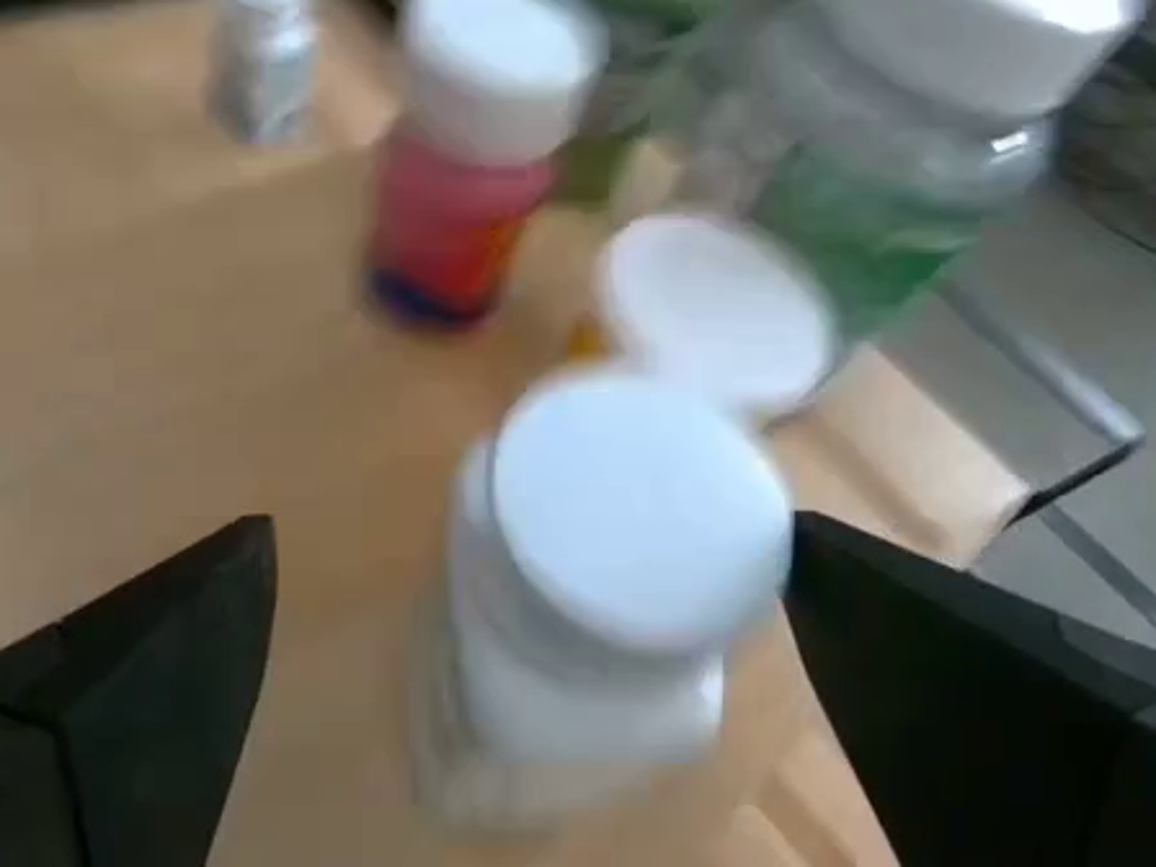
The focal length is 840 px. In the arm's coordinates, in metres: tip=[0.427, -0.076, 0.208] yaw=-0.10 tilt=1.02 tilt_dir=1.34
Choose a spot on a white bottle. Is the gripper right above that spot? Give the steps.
White bottle: at (612, 571)
Spot straight below the gripper: (545, 547)
Gap right in the picture ≈ 0.005 m
Gap up in the picture ≈ -0.008 m
Picture right, in the arm's axes = (cos(yaw), sin(yaw)) = (cos(-0.10), sin(-0.10)) = (0.995, -0.100)
Picture up, in the arm's axes = (-sin(yaw), cos(yaw)) = (0.100, 0.995)
Move = gap right · picture right + gap up · picture up = 0.005 · (0.995, -0.100) + (-0.008) · (0.100, 0.995) = (0.004, -0.008) m
Goal = tip + move = (0.427, -0.076) + (0.004, -0.008) = (0.431, -0.084) m
Length of the move = √(0.004² + (-0.008)²) = 0.009 m
Lined up (within 0.02 m)? 0.009 < 0.02, so yes
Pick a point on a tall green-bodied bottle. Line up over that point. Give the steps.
Tall green-bodied bottle: at (912, 117)
Spot straight below the gripper: (545, 547)
Gap right in the picture ≈ 0.070 m
Gap up in the picture ≈ 0.085 m
Picture right, in the arm's axes = (cos(yaw), sin(yaw)) = (cos(-0.10), sin(-0.10)) = (0.995, -0.100)
Picture up, in the arm's axes = (-sin(yaw), cos(yaw)) = (0.100, 0.995)
Move = gap right · picture right + gap up · picture up = 0.070 · (0.995, -0.100) + 0.085 · (0.100, 0.995) = (0.078, 0.078) m
Goal = tip + move = (0.427, -0.076) + (0.078, 0.078) = (0.505, 0.002) m
Length of the move = √(0.078² + 0.078²) = 0.110 m
Already lined up (within 0.02 m)? 0.110 ≥ 0.02, so no
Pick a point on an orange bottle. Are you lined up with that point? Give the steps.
Orange bottle: at (716, 321)
Spot straight below the gripper: (545, 547)
Gap right in the picture ≈ 0.037 m
Gap up in the picture ≈ 0.052 m
Picture right, in the arm's axes = (cos(yaw), sin(yaw)) = (cos(-0.10), sin(-0.10)) = (0.995, -0.100)
Picture up, in the arm's axes = (-sin(yaw), cos(yaw)) = (0.100, 0.995)
Move = gap right · picture right + gap up · picture up = 0.037 · (0.995, -0.100) + 0.052 · (0.100, 0.995) = (0.042, 0.048) m
Goal = tip + move = (0.427, -0.076) + (0.042, 0.048) = (0.469, -0.028) m
Length of the move = √(0.042² + 0.048²) = 0.064 m
Lined up (within 0.02 m)? 0.064 ≥ 0.02, so no
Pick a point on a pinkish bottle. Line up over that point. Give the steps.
Pinkish bottle: at (476, 158)
Spot straight below the gripper: (545, 547)
Gap right in the picture ≈ -0.006 m
Gap up in the picture ≈ 0.093 m
Picture right, in the arm's axes = (cos(yaw), sin(yaw)) = (cos(-0.10), sin(-0.10)) = (0.995, -0.100)
Picture up, in the arm's axes = (-sin(yaw), cos(yaw)) = (0.100, 0.995)
Move = gap right · picture right + gap up · picture up = -0.006 · (0.995, -0.100) + 0.093 · (0.100, 0.995) = (0.003, 0.093) m
Goal = tip + move = (0.427, -0.076) + (0.003, 0.093) = (0.430, 0.017) m
Length of the move = √(0.003² + 0.093²) = 0.093 m
Already lined up (within 0.02 m)? 0.093 ≥ 0.02, so no
